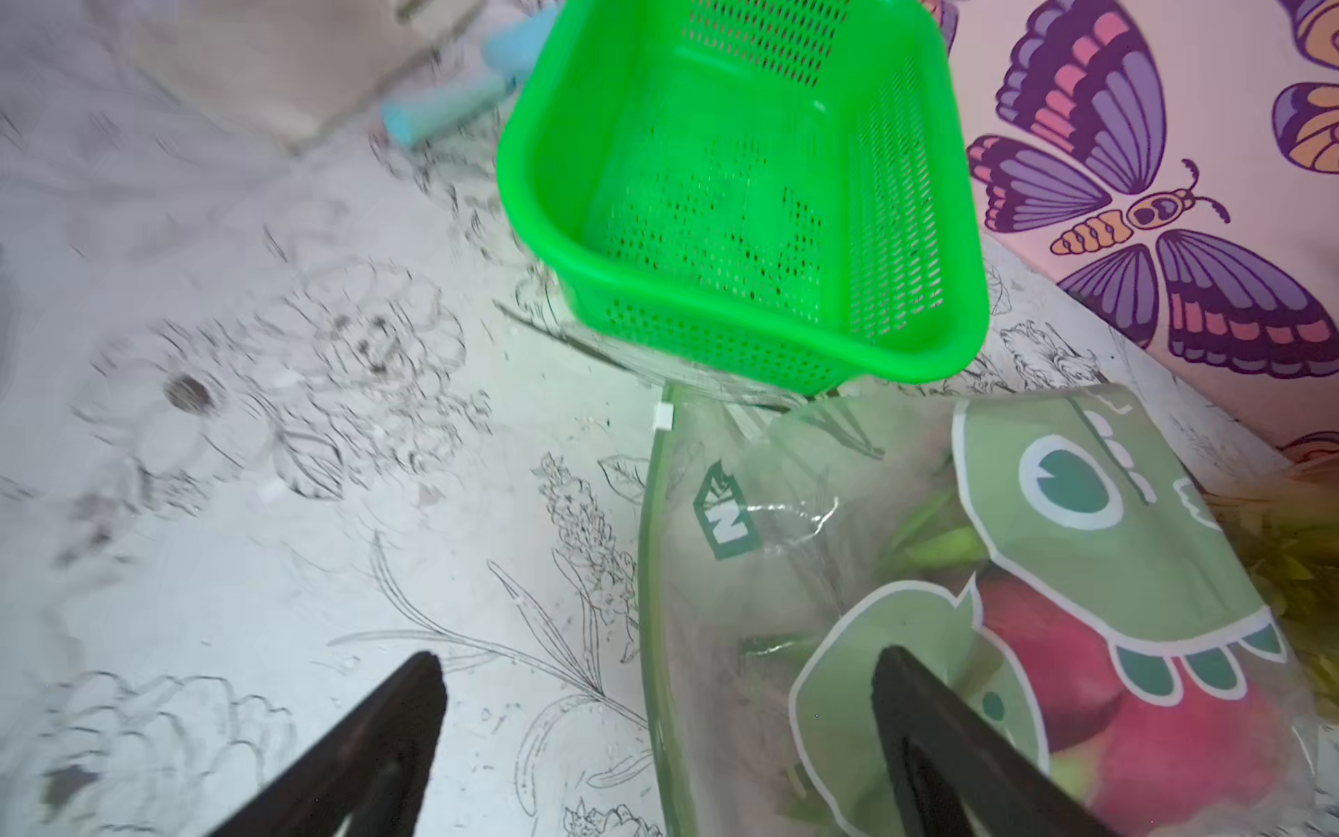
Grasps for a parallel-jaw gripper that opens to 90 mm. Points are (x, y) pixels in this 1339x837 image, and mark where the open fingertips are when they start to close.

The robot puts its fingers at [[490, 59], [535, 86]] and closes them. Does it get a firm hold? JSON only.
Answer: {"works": false, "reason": "slips"}

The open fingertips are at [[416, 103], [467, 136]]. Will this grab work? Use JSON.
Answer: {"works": true}

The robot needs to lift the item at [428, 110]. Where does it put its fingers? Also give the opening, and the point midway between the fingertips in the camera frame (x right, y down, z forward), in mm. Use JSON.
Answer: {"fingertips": [[434, 176], [435, 82]], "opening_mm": 90, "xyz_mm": [-158, -188, 333]}

